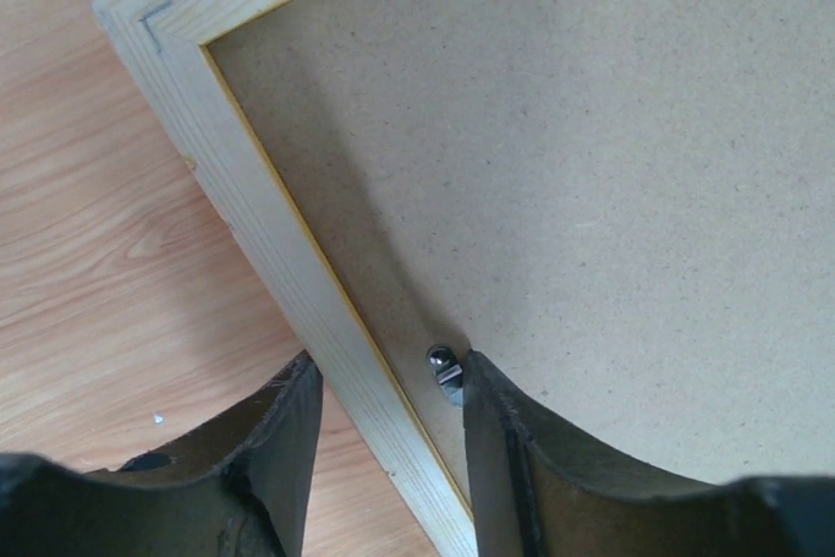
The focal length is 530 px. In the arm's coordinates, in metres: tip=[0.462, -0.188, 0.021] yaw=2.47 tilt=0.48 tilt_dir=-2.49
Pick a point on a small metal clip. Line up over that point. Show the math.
Small metal clip: pixel (444, 367)
Going straight down, the gripper lands at: (392, 360)
Error right in the picture ≈ 0.015 m
Error up in the picture ≈ -0.005 m
Picture right, in the arm's axes = (cos(yaw), sin(yaw)) = (cos(2.47), sin(2.47)) = (-0.783, 0.622)
Picture up, in the arm's axes = (-sin(yaw), cos(yaw)) = (-0.622, -0.783)
Move = error right × picture right + error up × picture up = 0.015 × (-0.783, 0.622) + (-0.005) × (-0.622, -0.783) = (-0.009, 0.013) m
New position = tip + move = (0.462, -0.188) + (-0.009, 0.013) = (0.453, -0.175) m
Length of the move = √((-0.009)² + 0.013²) = 0.016 m
Lined up before the move (within 0.02 m)? 0.016 < 0.02, so yes
